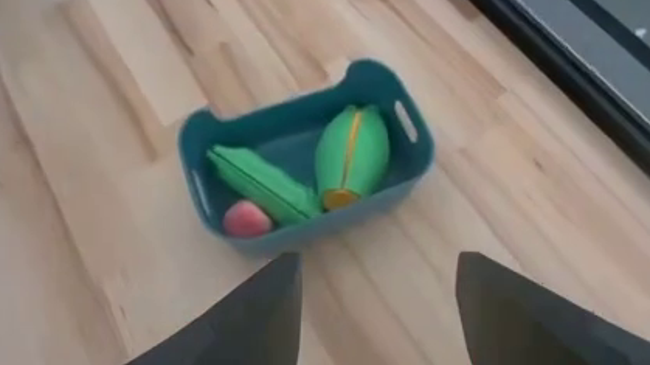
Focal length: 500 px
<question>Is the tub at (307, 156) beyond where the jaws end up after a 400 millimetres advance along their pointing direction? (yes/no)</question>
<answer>No</answer>
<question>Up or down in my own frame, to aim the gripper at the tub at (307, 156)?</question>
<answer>Down</answer>
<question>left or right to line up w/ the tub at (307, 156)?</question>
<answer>Left</answer>
